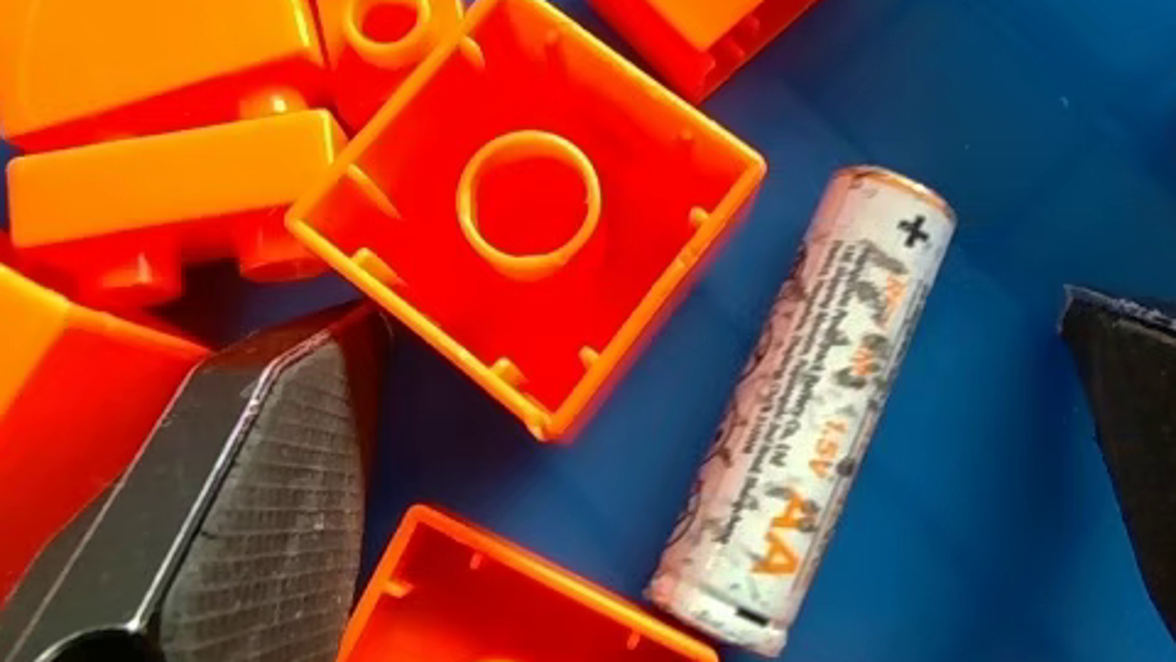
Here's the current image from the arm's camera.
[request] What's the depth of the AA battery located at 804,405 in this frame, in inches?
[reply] 3.8 inches
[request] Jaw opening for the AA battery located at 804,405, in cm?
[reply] 1.4 centimeters
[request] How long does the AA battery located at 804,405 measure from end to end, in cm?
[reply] 5.0 centimeters
